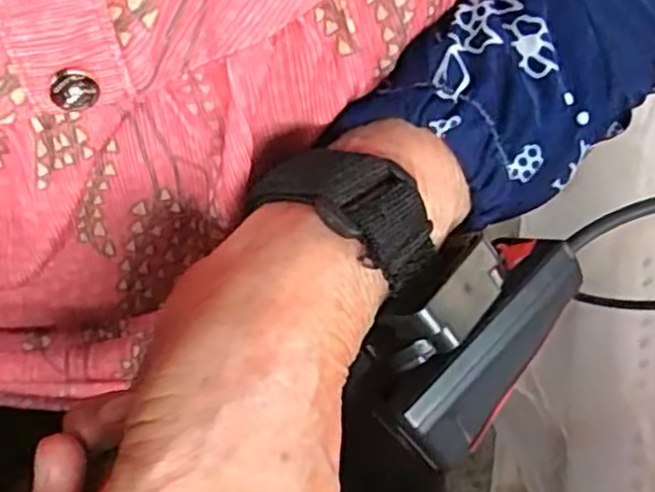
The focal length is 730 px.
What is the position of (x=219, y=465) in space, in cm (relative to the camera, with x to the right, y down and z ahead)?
(-2.5, 5.0, 16.4)

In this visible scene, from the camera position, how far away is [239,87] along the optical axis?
0.626 feet

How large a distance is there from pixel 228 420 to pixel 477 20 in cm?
13.7

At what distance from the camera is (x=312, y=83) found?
0.680 ft

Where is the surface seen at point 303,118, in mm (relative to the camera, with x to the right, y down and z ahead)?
(-7, -39, 219)

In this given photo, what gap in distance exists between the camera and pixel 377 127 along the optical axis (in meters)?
0.215

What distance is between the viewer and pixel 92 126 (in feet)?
0.648

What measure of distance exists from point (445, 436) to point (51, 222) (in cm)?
13.0

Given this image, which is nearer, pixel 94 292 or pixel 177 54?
pixel 177 54

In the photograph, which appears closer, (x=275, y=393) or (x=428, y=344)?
(x=275, y=393)

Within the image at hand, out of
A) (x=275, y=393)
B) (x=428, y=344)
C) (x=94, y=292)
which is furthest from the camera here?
(x=94, y=292)

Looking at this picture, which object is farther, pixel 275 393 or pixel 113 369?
pixel 113 369

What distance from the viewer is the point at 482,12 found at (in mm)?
217

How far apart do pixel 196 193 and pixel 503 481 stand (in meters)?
0.658

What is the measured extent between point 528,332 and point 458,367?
0.026m

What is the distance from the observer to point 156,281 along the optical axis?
0.256 metres

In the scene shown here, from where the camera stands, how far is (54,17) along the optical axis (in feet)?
0.576

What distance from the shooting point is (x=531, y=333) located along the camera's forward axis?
205mm

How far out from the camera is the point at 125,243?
0.250 meters

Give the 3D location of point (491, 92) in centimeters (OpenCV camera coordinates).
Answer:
(4.7, -4.4, 20.8)

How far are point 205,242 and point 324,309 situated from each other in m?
0.078

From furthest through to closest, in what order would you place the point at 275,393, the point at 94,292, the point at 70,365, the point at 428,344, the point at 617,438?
the point at 617,438 > the point at 70,365 > the point at 94,292 > the point at 428,344 > the point at 275,393

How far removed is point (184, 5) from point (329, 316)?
0.086 metres
